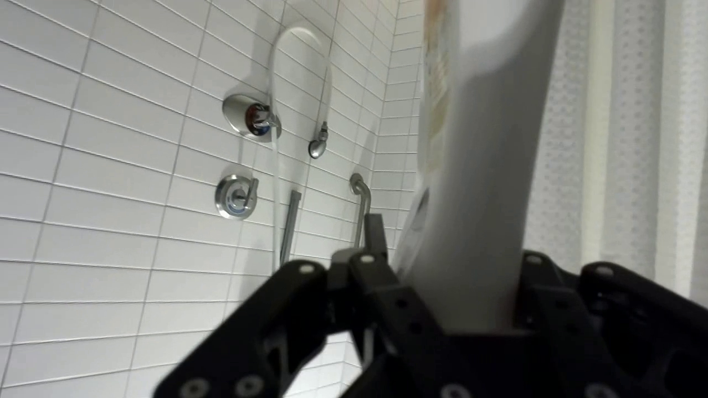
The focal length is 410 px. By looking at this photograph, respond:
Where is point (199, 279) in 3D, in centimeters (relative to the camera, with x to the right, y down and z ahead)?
(-39.0, 20.3, 102.4)

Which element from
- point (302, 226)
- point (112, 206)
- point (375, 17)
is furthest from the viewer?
point (375, 17)

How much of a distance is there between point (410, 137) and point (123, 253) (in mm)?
1089

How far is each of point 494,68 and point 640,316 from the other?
0.079 m

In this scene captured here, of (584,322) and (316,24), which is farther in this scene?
(316,24)

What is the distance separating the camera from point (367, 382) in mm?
82

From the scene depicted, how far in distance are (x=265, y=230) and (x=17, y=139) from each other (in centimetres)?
61.6

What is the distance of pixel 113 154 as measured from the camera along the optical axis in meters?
0.859

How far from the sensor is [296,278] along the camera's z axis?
0.374 feet

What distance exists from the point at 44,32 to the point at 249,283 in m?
0.736

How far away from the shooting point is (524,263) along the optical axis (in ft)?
0.410

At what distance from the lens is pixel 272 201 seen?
48.20 inches

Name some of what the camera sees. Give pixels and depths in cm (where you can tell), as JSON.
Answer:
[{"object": "valve handle", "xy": [236, 196], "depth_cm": 109.4}, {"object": "white bottle", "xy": [492, 138]}]

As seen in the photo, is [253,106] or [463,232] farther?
[253,106]

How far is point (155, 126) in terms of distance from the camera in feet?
3.065

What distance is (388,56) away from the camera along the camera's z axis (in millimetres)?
1770

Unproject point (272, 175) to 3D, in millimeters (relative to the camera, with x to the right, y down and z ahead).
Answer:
(-244, -72, 1222)

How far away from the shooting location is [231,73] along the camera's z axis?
1.099 meters
